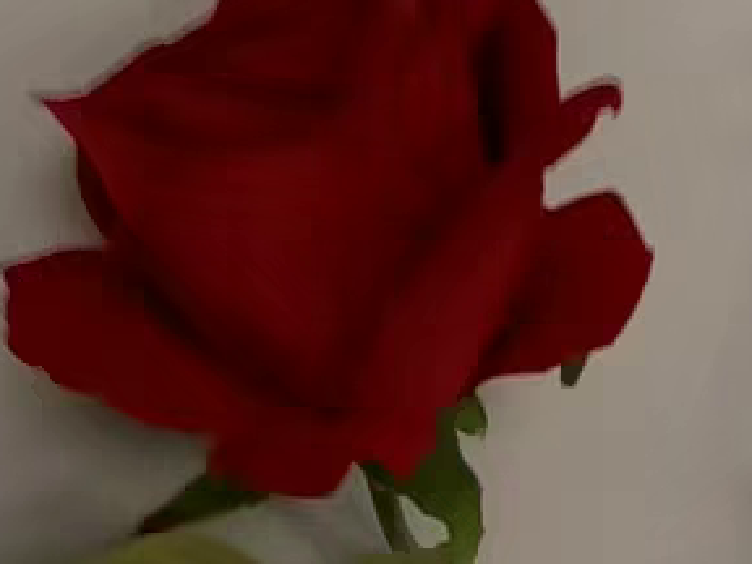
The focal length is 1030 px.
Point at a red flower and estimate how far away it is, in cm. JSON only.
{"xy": [309, 225], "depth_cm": 12.6}
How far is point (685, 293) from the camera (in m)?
0.224
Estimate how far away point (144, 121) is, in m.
0.126
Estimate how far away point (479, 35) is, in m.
0.138
